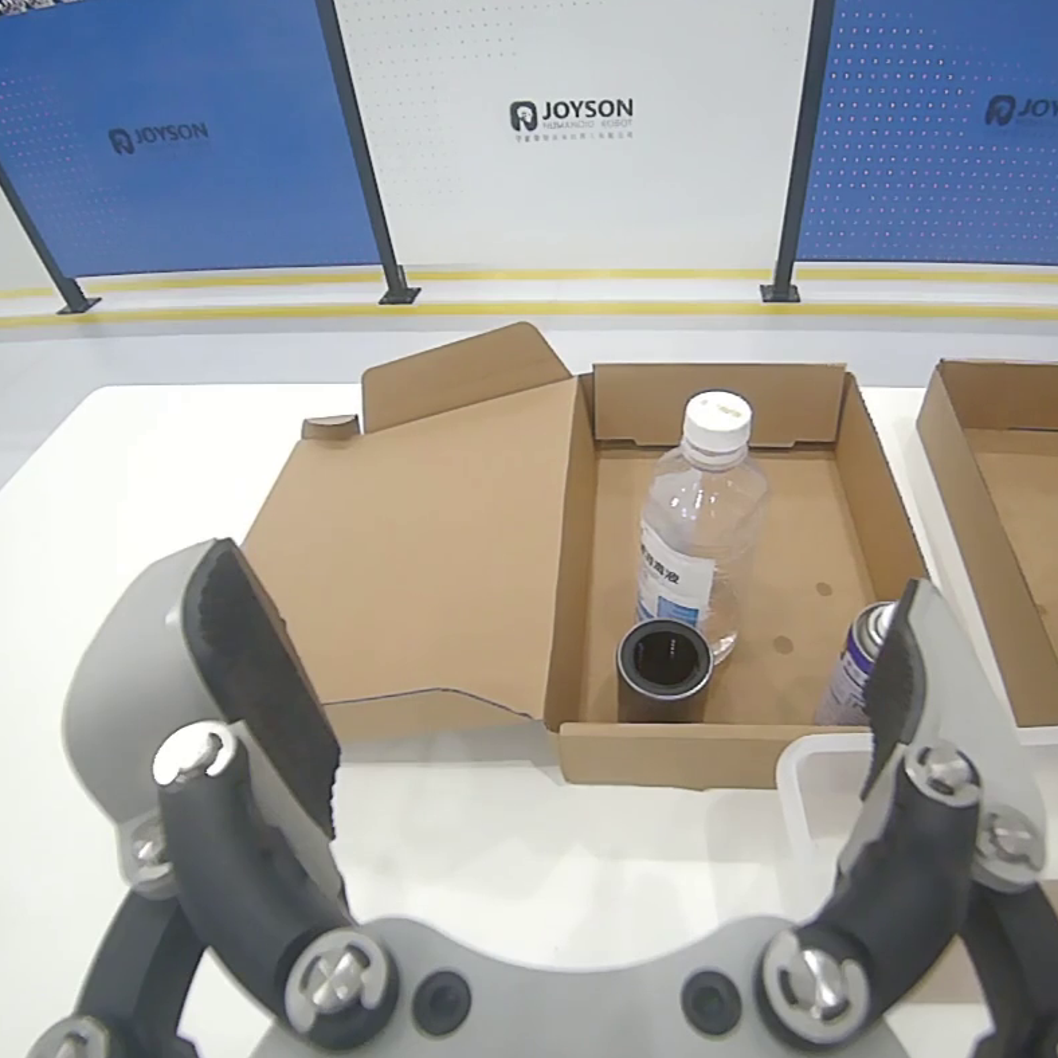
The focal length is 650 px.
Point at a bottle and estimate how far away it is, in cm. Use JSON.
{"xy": [705, 504], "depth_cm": 31.1}
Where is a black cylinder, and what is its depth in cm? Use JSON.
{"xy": [663, 666], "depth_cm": 35.1}
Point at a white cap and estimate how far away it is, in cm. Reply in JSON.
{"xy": [717, 419], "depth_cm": 28.7}
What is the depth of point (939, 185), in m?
2.061
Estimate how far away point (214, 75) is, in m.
2.034
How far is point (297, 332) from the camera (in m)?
2.392
